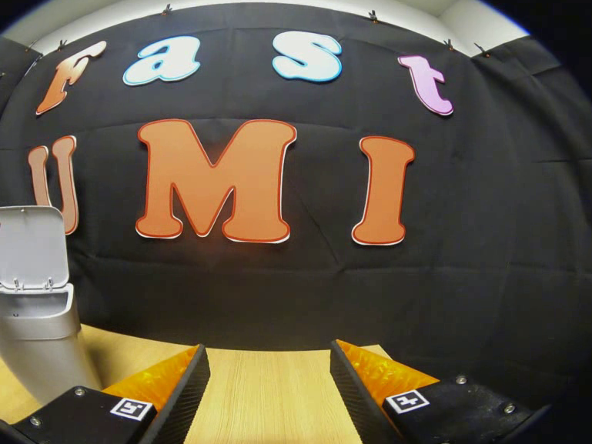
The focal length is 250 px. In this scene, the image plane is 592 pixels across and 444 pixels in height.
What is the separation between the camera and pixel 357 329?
729mm

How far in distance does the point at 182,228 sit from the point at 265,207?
217mm

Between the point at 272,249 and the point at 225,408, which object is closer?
the point at 225,408

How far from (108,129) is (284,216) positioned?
1.828 ft

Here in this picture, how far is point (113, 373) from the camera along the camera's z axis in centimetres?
39.0

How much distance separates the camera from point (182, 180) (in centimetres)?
56.3

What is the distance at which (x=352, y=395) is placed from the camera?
0.093m

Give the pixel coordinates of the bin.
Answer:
(31,338)

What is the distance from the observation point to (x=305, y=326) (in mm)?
689

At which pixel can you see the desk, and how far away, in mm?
[266, 416], 367 mm

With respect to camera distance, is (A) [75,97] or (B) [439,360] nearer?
(A) [75,97]

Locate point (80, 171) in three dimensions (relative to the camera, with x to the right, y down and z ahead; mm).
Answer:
(-591, -179, 491)

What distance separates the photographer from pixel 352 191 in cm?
66.0

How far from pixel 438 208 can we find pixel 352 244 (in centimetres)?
34.6

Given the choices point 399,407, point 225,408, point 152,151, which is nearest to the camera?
point 399,407

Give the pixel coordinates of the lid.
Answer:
[28, 245]

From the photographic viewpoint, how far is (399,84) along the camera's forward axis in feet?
2.142

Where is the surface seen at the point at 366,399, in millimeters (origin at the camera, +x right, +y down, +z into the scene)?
(35, 84, 78)

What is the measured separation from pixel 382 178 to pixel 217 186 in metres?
0.452

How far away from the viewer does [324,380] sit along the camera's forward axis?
0.530 meters
